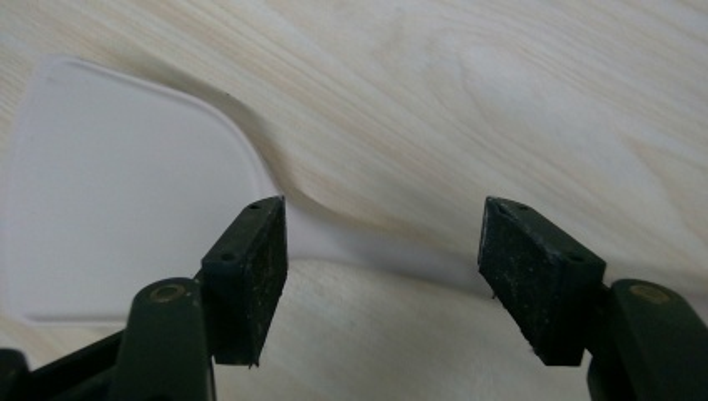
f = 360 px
1. Calculate the distance from pixel (478, 209) to pixel (319, 199). Give it in cm.
around 6.4 cm
2. Where along the depth axis is pixel (284, 189), counting from the camera? Give it in cm.
around 15.5 cm
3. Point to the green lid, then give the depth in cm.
I can't find the green lid in this picture.
4. Point to a spatula, then give the depth in cm.
(126, 192), 16.6 cm
